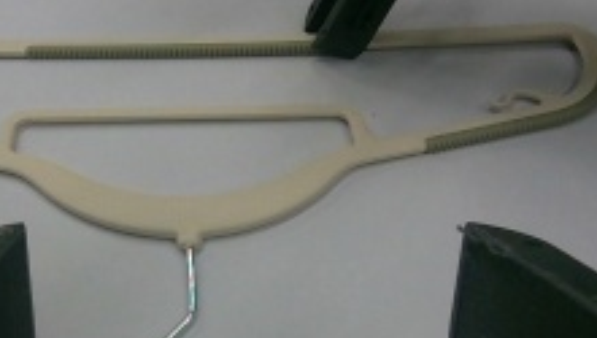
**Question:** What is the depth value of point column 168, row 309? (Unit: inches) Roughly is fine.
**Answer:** Point column 168, row 309 has a depth from the camera of 7 inches.

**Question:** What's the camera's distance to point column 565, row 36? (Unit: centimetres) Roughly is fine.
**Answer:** The estimated depth of point column 565, row 36 from the camera is 35 centimetres.

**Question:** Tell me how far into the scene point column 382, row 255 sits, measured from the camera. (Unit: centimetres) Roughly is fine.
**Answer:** The camera is separated from point column 382, row 255 by 22 centimetres.

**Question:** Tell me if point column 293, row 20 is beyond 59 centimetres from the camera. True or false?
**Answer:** False.

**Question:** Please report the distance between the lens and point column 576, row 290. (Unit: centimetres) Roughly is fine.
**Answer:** The range from the camera to point column 576, row 290 is 8 centimetres.

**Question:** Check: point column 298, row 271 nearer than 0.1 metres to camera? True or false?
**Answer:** False.

